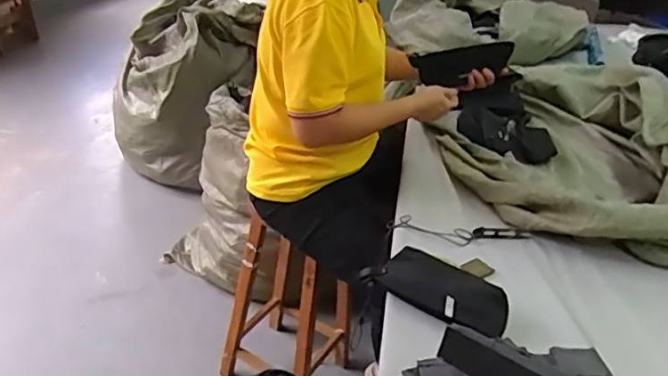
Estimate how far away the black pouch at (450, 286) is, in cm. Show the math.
Opposite edges: (383, 265), (507, 323)
True size ≈ 19.6 cm
Size in the image = √((507 - 383)² + (323 - 265)²) = 137 px
Focal length ≈ 560 px
Distance = focal length × true size / size in the image = 560 × 19.6 / 137 = 80.1 cm
